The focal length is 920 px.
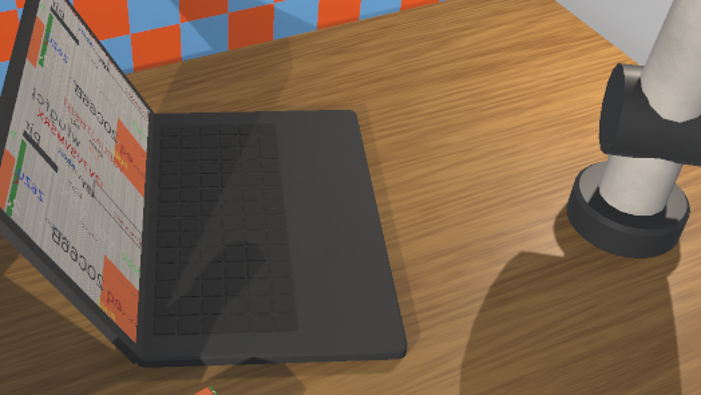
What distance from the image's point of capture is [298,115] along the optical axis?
927mm

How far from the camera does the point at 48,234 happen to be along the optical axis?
0.624 m

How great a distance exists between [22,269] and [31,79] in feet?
0.562

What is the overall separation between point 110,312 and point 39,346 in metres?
0.081

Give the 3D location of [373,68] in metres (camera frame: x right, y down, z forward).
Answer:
(0.025, -0.141, 1.019)

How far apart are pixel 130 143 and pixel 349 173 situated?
20.6cm

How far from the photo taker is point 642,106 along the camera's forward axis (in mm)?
749

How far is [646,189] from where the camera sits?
2.628 feet

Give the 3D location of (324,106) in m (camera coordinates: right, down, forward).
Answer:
(-0.027, -0.095, 0.962)

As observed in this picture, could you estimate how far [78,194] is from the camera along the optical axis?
2.260ft

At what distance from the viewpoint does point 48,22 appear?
2.480 ft

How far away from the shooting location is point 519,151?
930mm

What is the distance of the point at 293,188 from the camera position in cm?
84.5
